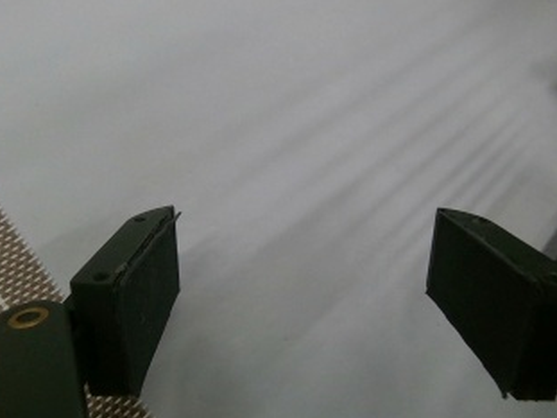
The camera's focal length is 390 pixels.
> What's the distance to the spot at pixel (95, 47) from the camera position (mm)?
141 mm
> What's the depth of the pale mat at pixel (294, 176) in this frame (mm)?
138 mm
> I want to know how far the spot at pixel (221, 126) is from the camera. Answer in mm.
139 mm
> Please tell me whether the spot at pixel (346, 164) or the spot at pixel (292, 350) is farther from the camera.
the spot at pixel (346, 164)
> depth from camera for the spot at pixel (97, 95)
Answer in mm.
134 mm
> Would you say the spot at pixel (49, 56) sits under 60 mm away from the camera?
no
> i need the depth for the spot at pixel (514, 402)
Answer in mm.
122 mm
